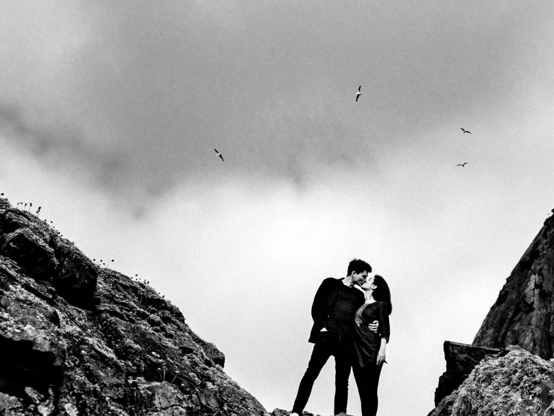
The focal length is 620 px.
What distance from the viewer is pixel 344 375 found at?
15312 millimetres

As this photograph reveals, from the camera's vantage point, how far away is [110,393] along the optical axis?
7.07m

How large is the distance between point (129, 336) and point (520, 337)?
2352 centimetres

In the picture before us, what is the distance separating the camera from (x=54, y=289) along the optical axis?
849 cm

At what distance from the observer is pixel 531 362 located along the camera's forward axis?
27.4 ft

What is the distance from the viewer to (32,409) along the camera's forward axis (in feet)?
19.9

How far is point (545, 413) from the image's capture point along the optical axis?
24.5ft

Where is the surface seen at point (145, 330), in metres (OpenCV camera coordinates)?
(-1.83, 1.72, 9.04)

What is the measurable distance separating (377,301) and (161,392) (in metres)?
8.93

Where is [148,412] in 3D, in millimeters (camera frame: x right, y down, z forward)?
(-1422, 2288, 7261)

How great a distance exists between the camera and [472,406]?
852cm

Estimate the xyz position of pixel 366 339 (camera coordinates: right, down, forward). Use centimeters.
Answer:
(227, 326, 1537)

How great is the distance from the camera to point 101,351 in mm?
7663

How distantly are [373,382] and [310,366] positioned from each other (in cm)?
160

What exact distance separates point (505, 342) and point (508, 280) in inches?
148

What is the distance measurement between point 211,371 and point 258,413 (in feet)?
2.96

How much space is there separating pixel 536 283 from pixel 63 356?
25.8 m

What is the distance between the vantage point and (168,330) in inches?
378
